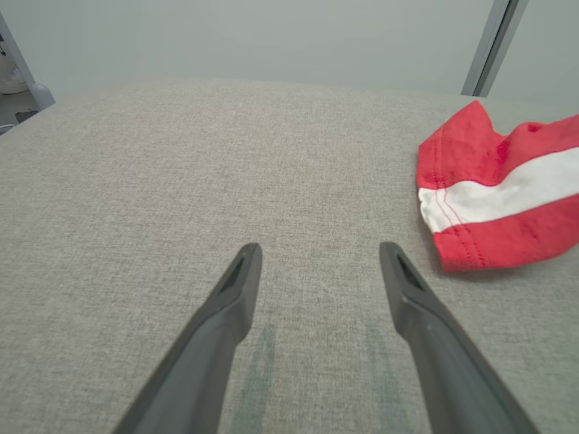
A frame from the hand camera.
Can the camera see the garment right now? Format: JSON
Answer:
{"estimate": true}
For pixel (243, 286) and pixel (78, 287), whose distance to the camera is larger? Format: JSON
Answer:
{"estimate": "pixel (78, 287)"}
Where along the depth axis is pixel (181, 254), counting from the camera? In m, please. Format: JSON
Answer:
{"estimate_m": 0.167}
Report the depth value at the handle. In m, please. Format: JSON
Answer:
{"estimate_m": null}
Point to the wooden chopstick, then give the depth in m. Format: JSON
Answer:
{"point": null, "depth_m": null}
